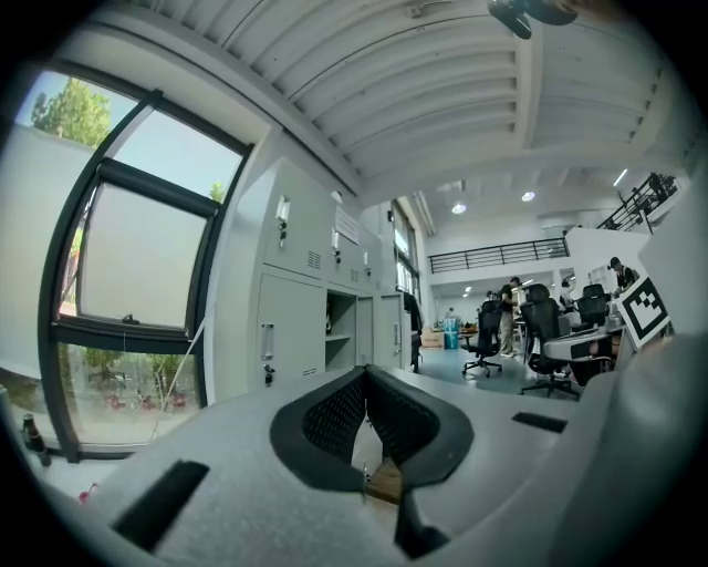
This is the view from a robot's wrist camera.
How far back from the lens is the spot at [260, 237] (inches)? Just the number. 18.1
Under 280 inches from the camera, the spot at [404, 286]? Yes.
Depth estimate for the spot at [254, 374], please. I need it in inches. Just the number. 15.5
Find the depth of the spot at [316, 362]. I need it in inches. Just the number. 23.6
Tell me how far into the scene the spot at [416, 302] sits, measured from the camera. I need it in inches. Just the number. 111.4
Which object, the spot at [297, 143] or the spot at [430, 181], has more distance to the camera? spot at [430, 181]
